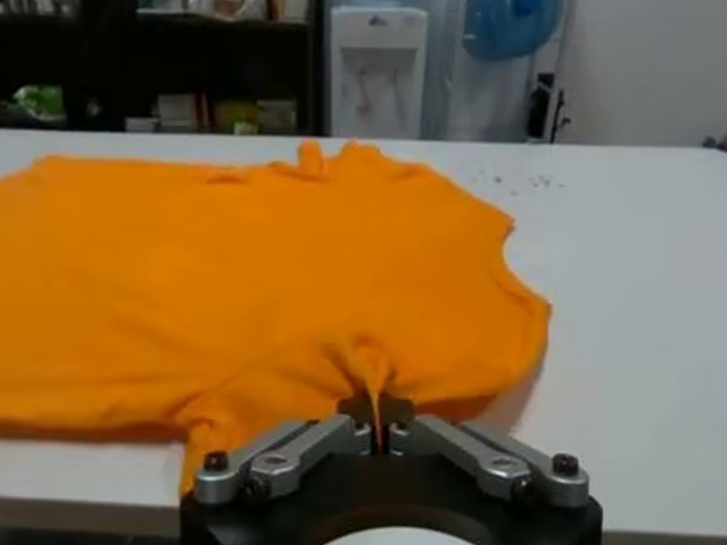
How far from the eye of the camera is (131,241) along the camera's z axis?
456 mm

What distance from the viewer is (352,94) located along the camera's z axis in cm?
172.7

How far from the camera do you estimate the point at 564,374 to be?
1.070ft

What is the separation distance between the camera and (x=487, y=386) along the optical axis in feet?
0.97

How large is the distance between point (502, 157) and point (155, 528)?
59.7 centimetres

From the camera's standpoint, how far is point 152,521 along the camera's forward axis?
0.24 meters

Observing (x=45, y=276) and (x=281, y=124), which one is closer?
(x=45, y=276)

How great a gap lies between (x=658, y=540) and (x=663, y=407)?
0.09m

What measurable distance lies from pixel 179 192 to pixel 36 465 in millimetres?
355

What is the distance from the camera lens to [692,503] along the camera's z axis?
0.25 meters

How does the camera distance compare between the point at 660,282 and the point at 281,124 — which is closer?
the point at 660,282

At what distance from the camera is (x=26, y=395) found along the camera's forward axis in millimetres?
287

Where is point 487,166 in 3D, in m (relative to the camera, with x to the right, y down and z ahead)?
(0.154, -0.131, 0.663)

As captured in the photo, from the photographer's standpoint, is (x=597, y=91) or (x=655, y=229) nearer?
(x=655, y=229)

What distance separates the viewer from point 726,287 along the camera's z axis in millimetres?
423

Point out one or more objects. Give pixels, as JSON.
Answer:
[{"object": "hem", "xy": [378, 413]}]

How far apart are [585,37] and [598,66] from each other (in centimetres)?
12.4

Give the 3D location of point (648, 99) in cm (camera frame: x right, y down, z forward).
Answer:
(111.6, -67.8, 209.7)
